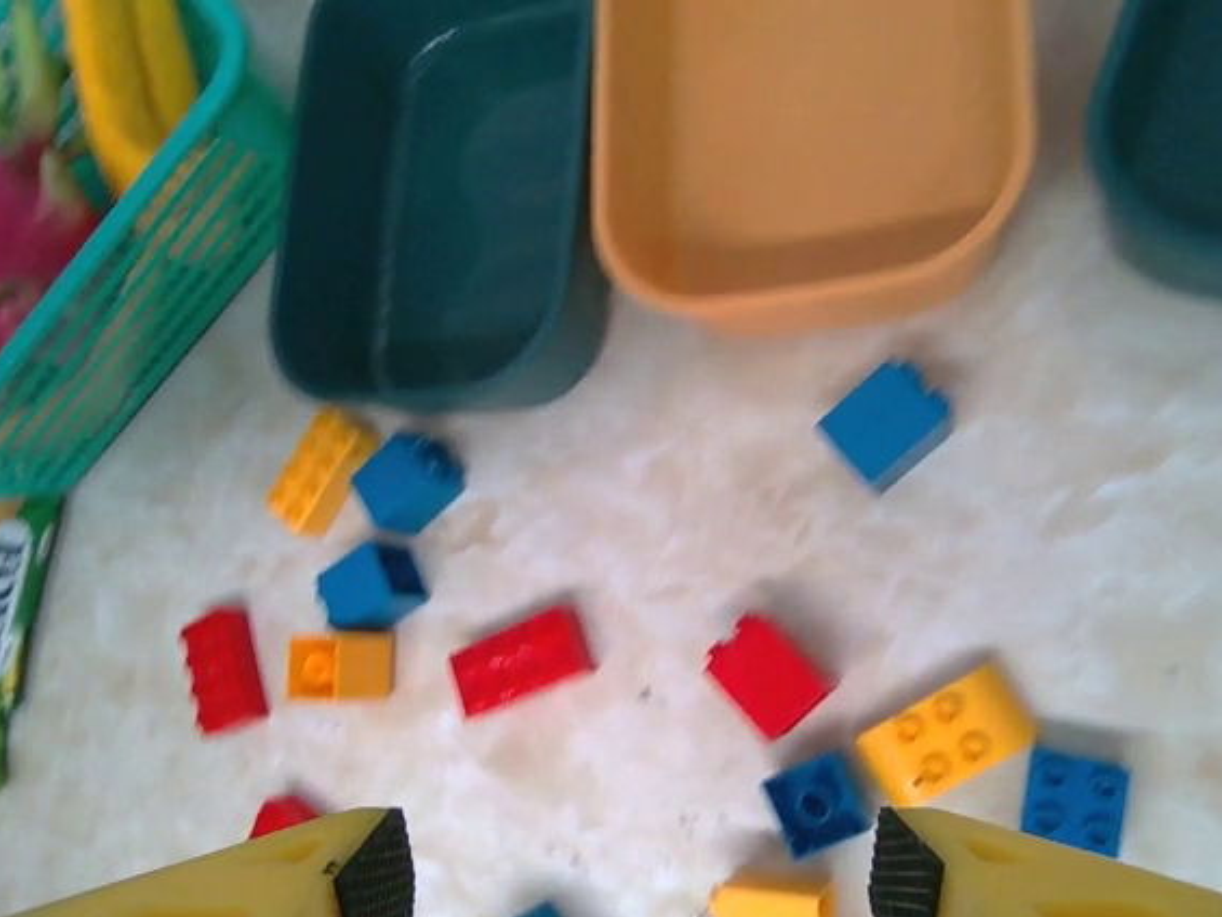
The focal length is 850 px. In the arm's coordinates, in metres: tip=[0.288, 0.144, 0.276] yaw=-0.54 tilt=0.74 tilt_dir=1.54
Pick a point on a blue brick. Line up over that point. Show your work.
Blue brick: at (890, 422)
Where the gripper would land: (908, 729)
Gap right in the picture ≈ 0.000 m
Gap up in the picture ≈ 0.114 m
Picture right, in the arm's axes = (cos(yaw), sin(yaw)) = (cos(-0.54), sin(-0.54)) = (0.858, -0.514)
Picture up, in the arm's axes = (-sin(yaw), cos(yaw)) = (0.514, 0.858)
Move = gap right × picture right + gap up × picture up = 0.000 × (0.858, -0.514) + 0.114 × (0.514, 0.858) = (0.059, 0.098) m
Target = tip + move = (0.288, 0.144) + (0.059, 0.098) = (0.347, 0.242) m
Length of the move = √(0.059² + 0.098²) = 0.114 m
Lined up already (within 0.02 m)? 0.114 ≥ 0.02, so no
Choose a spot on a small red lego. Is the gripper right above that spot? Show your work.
Small red lego: at (764, 671)
Where the gripper would land: (908, 729)
Gap right in the picture ≈ -0.051 m
Gap up in the picture ≈ 0.022 m
Picture right, in the arm's axes = (cos(yaw), sin(yaw)) = (cos(-0.54), sin(-0.54)) = (0.858, -0.514)
Picture up, in the arm's axes = (-sin(yaw), cos(yaw)) = (0.514, 0.858)
Move = gap right × picture right + gap up × picture up = -0.051 × (0.858, -0.514) + 0.022 × (0.514, 0.858) = (-0.032, 0.045) m
Target = tip + move = (0.288, 0.144) + (-0.032, 0.045) = (0.256, 0.189) m
Length of the move = √((-0.032)² + 0.045²) = 0.055 m
Lined up (within 0.02 m)? 0.055 ≥ 0.02, so no
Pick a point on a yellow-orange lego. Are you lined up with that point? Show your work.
Yellow-orange lego: at (972, 723)
Where the gripper would land: (908, 729)
Gap right in the picture ≈ 0.022 m
Gap up in the picture ≈ 0.003 m
Picture right, in the arm's axes = (cos(yaw), sin(yaw)) = (cos(-0.54), sin(-0.54)) = (0.858, -0.514)
Picture up, in the arm's axes = (-sin(yaw), cos(yaw)) = (0.514, 0.858)
Move = gap right × picture right + gap up × picture up = 0.022 × (0.858, -0.514) + 0.003 × (0.514, 0.858) = (0.020, -0.009) m
Target = tip + move = (0.288, 0.144) + (0.020, -0.009) = (0.308, 0.135) m
Length of the move = √(0.020² + (-0.009)²) = 0.022 m
Lined up (within 0.02 m)? 0.022 ≥ 0.02, so no
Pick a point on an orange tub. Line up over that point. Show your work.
Orange tub: at (814, 163)
Where the gripper would land: (908, 729)
Gap right in the picture ≈ -0.028 m
Gap up in the picture ≈ 0.245 m
Picture right, in the arm's axes = (cos(yaw), sin(yaw)) = (cos(-0.54), sin(-0.54)) = (0.858, -0.514)
Picture up, in the arm's axes = (-sin(yaw), cos(yaw)) = (0.514, 0.858)
Move = gap right × picture right + gap up × picture up = -0.028 × (0.858, -0.514) + 0.245 × (0.514, 0.858) = (0.102, 0.225) m
Target = tip + move = (0.288, 0.144) + (0.102, 0.225) = (0.390, 0.369) m
Length of the move = √(0.102² + 0.225²) = 0.247 m
Lined up already (within 0.02 m)? 0.247 ≥ 0.02, so no
